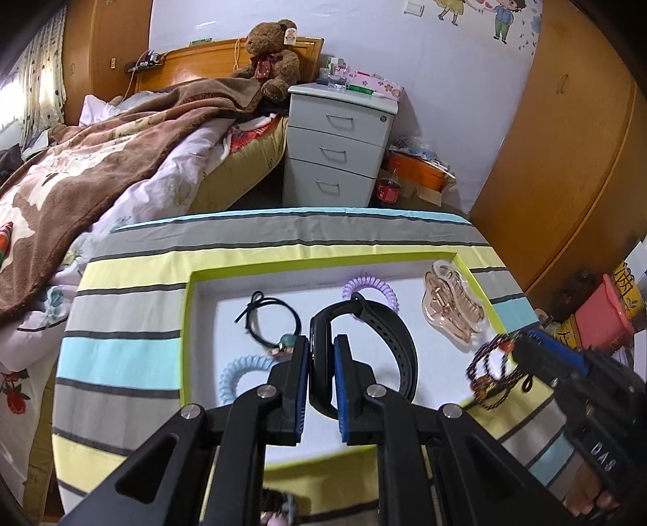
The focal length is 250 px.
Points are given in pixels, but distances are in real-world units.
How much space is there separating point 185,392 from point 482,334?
274 mm

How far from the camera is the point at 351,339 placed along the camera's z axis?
0.664ft

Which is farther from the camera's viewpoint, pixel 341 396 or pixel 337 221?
pixel 337 221

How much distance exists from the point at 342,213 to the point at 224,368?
0.236 m

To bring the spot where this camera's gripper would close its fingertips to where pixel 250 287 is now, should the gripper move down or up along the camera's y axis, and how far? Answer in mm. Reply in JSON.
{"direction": "up", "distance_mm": 27}

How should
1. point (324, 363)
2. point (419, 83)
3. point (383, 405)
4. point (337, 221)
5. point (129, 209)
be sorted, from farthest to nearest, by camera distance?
point (419, 83)
point (129, 209)
point (337, 221)
point (324, 363)
point (383, 405)

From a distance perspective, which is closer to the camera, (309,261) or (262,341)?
(262,341)

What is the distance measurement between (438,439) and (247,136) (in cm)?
92.1

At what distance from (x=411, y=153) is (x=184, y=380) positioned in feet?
4.149

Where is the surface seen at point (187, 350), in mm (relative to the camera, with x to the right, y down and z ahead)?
(-92, 50, 150)

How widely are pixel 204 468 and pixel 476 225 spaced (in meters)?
1.454

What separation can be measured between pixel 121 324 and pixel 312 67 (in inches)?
50.61

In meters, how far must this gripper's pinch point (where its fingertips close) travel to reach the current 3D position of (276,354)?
0.056

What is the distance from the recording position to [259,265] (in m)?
0.201

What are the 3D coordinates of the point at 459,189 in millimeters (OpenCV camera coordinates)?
(816, -518, 1220)

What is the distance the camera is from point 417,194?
1061mm

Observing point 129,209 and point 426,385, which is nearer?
point 426,385

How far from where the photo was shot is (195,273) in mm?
186

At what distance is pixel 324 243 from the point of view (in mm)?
277

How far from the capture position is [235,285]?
207mm

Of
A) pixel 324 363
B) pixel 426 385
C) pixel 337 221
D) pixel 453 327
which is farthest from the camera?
pixel 337 221

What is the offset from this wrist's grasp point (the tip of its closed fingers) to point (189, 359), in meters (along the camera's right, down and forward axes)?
(-0.090, 0.021, 0.018)

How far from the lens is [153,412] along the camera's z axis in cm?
13.5

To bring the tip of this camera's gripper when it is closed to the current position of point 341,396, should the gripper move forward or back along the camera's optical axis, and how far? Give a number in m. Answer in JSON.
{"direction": "back", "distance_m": 0.051}

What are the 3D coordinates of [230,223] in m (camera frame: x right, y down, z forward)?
(-0.106, -0.065, 0.276)

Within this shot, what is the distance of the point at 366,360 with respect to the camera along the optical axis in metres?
0.192

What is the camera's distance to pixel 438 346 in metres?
0.209
